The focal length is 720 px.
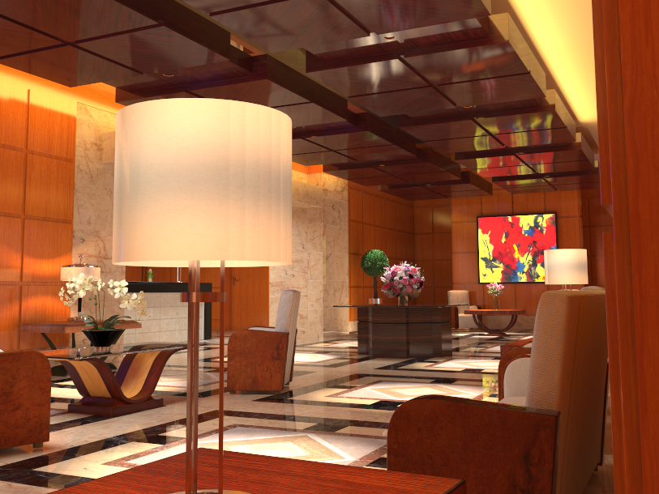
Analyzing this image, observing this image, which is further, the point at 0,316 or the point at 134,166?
the point at 0,316

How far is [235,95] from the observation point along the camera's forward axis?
848cm

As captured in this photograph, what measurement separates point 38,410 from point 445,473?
2971 millimetres

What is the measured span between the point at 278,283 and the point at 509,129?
22.7ft

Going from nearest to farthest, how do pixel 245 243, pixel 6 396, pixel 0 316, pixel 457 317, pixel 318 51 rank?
pixel 245 243, pixel 6 396, pixel 318 51, pixel 0 316, pixel 457 317

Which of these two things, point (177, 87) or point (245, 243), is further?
point (177, 87)

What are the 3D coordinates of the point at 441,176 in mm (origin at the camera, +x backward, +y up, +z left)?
(-14682, 1440, -2295)

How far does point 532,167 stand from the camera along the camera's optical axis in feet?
44.6

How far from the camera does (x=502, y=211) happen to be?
1829cm

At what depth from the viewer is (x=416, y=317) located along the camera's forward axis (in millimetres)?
10377

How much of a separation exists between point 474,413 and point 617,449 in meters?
1.08

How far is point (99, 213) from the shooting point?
32.2 feet

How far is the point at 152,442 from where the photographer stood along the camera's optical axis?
4.60 metres

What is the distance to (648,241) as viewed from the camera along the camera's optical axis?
1174 mm

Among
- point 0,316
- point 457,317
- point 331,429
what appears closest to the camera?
point 331,429

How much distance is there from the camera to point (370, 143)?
1133 centimetres

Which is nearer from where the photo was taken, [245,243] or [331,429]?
[245,243]

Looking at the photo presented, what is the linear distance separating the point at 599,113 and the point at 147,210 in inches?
32.4

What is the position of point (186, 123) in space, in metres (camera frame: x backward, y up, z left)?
(-1.22, 0.21, 0.24)

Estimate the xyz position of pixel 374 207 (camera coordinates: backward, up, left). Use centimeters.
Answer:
(-1876, 103, -117)

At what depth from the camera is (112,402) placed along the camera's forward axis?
5689mm

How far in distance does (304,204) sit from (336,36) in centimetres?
826

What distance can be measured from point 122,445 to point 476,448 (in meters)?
2.89
